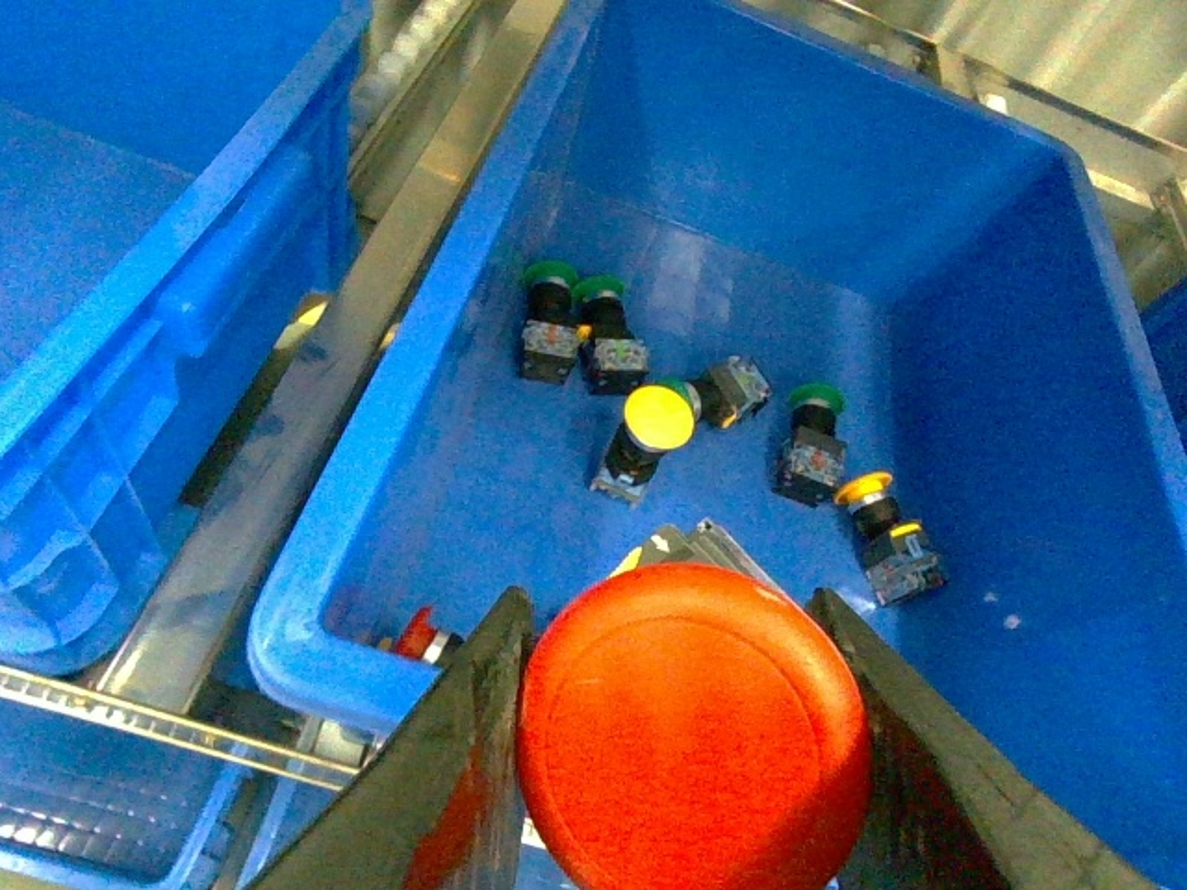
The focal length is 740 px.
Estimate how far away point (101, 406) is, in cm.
24.3
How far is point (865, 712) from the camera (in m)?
0.076
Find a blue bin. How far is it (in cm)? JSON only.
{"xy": [312, 622], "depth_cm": 18.7}
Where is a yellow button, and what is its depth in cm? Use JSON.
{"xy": [659, 419], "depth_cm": 40.5}
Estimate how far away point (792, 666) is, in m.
0.075
